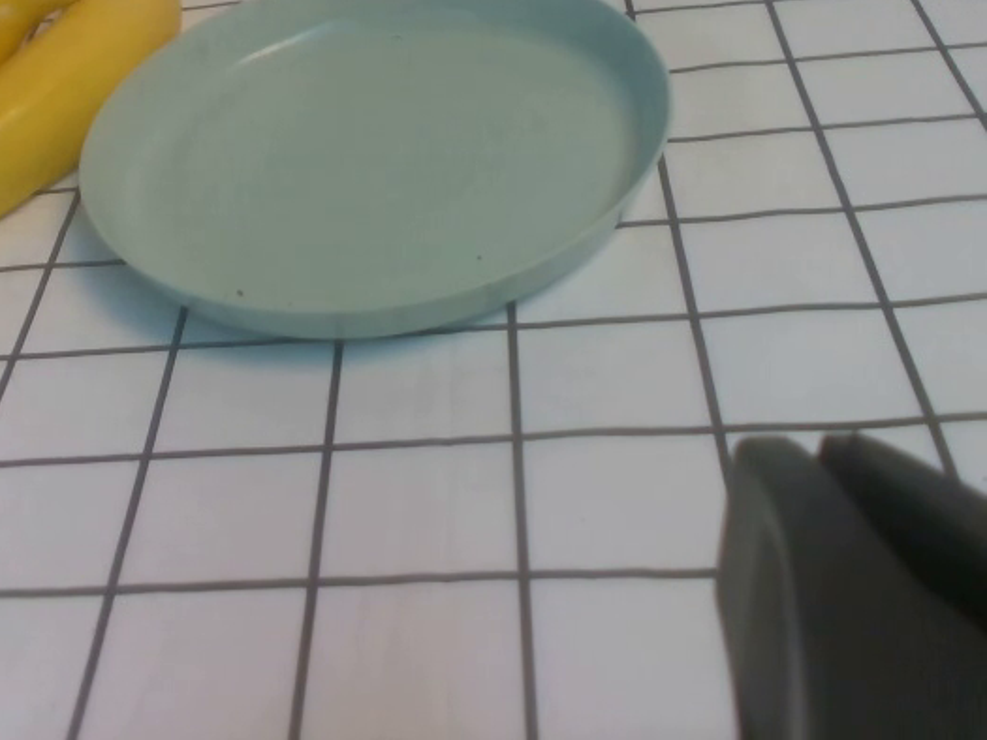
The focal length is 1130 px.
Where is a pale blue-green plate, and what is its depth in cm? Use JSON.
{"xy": [375, 153], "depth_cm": 37.4}
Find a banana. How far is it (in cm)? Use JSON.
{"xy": [2, 139], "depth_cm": 36.5}
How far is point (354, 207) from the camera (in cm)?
35.4
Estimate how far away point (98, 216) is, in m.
0.347
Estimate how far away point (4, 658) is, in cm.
25.7
